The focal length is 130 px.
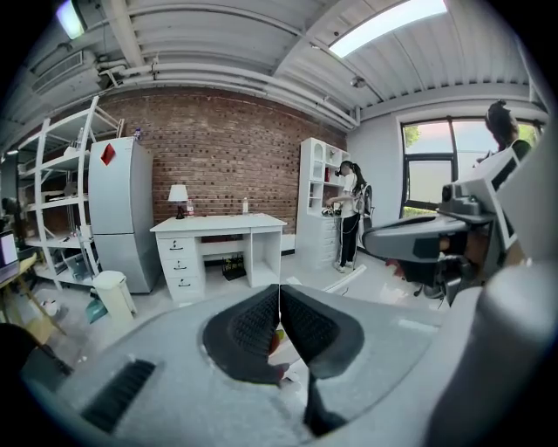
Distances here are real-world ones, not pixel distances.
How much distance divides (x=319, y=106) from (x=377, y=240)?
8.438 feet

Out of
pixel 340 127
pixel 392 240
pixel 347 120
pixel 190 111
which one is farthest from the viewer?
pixel 340 127

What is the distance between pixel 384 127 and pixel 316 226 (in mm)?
2328

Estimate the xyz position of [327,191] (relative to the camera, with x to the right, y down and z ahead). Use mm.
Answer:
(937, -560, 2447)

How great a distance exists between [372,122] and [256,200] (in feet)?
8.989

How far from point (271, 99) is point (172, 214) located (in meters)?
2.223

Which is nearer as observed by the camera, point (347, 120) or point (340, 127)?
point (347, 120)

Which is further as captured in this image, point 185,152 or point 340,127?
point 340,127

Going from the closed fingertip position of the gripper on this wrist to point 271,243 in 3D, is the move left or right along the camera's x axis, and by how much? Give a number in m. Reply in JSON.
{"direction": "left", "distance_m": 0.100}

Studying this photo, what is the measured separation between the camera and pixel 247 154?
171.0 cm

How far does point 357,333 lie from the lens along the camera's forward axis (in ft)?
0.133

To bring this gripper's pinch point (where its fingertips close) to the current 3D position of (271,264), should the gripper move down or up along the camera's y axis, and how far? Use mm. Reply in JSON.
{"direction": "down", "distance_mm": 495}

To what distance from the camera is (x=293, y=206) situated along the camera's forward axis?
220.1 centimetres

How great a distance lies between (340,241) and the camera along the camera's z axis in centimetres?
187.0

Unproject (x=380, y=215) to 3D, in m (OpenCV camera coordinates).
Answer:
(1.924, -0.098, 2.143)

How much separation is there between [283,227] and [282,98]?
2084 mm

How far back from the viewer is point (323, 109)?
69.86 inches

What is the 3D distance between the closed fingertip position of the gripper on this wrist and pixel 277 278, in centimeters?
149.3

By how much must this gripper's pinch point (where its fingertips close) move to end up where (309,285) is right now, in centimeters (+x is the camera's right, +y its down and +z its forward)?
(35.9, 74.2, 139.3)

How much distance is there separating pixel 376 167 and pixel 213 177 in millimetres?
2815

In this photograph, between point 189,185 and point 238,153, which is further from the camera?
point 238,153

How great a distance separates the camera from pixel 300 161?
6.804 ft

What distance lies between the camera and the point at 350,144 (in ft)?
8.154

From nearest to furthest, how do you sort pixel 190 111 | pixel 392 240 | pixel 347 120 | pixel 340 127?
pixel 392 240
pixel 190 111
pixel 347 120
pixel 340 127

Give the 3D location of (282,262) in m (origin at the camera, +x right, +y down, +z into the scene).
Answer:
(0.059, 0.667, 2.034)

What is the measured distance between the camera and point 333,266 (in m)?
1.913

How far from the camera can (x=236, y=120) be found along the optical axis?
154.1 cm
